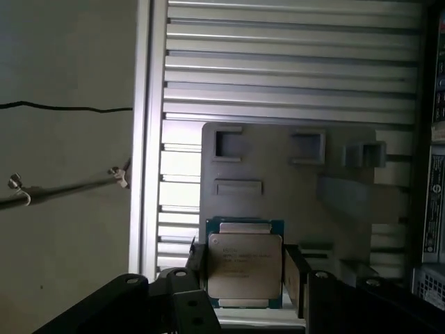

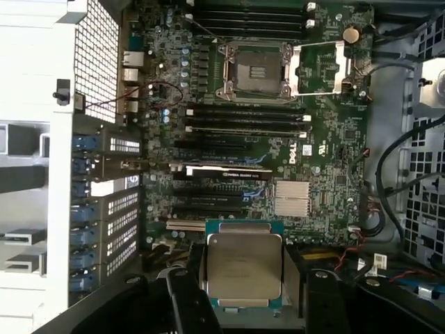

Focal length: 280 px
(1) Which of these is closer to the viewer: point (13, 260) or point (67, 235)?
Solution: Point (67, 235).
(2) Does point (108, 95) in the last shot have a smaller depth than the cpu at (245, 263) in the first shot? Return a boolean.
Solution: False
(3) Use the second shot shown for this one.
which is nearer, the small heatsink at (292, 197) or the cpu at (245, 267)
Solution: The cpu.
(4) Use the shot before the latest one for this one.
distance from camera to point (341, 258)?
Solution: About 34.9 cm.
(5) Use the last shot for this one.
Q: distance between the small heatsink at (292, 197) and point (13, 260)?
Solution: About 37.6 cm.
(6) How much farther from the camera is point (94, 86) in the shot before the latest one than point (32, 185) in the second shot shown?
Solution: 82.1 cm.
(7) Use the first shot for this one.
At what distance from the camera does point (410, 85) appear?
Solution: About 34.3 cm.
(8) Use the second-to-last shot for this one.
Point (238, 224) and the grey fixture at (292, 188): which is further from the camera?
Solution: The grey fixture at (292, 188).
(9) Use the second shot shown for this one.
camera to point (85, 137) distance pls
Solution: About 23.3 cm.
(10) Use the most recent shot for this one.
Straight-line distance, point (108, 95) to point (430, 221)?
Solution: About 39.1 cm.
